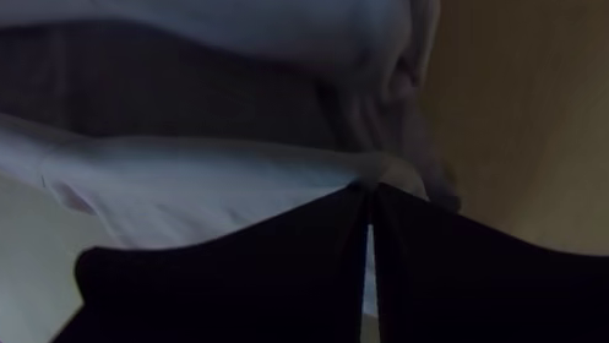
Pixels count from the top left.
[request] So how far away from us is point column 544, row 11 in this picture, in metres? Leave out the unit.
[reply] 0.157
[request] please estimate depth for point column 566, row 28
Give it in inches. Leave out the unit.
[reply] 6.2
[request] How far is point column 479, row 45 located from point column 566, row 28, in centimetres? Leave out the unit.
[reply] 4.4
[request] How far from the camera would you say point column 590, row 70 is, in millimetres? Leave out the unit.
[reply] 162
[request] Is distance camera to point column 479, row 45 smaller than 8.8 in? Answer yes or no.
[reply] yes
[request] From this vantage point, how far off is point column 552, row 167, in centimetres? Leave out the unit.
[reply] 18.6
